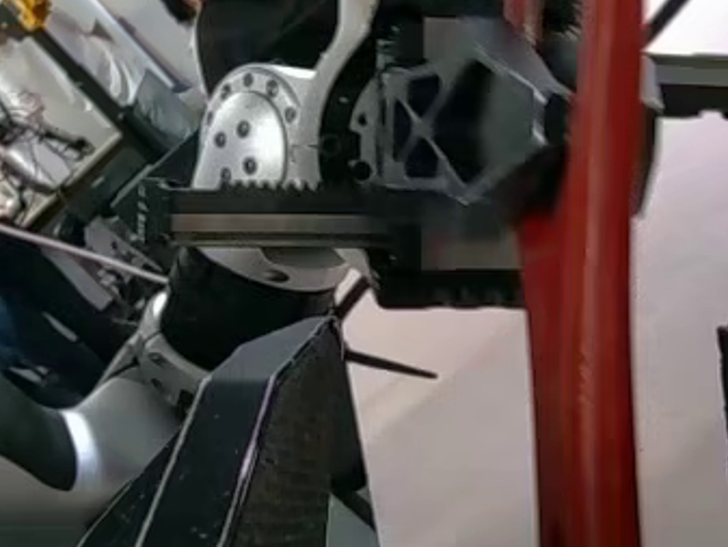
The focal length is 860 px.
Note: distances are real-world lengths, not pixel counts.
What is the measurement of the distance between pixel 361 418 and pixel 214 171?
0.685ft

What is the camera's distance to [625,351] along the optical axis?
0.07 meters

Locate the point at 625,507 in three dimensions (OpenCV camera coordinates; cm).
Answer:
(2.3, 2.0, 7.2)

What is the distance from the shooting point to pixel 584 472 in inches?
2.85

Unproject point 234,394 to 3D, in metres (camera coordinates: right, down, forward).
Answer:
(-0.012, 0.011, 0.079)

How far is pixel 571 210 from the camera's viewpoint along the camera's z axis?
76mm

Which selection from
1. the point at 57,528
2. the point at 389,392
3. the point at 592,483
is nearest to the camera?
the point at 592,483

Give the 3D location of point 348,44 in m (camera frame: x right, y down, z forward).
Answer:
(-0.003, -0.050, 0.186)

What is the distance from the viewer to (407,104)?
0.12 m

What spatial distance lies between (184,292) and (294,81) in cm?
8.9

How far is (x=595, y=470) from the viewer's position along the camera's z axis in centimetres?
7.2

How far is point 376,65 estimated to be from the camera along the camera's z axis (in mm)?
170

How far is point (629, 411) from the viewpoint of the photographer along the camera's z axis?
0.07m

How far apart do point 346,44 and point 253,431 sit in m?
0.13

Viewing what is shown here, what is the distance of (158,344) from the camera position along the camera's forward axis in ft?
1.06

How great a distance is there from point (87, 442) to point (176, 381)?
0.122ft

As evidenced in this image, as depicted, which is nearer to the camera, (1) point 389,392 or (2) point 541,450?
(2) point 541,450

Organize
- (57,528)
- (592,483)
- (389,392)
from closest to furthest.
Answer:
1. (592,483)
2. (57,528)
3. (389,392)

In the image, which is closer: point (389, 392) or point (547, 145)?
point (547, 145)

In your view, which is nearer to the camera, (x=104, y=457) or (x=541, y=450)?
(x=541, y=450)

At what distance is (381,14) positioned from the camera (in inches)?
6.91

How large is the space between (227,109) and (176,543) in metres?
0.23

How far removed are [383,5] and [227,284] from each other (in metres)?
0.15
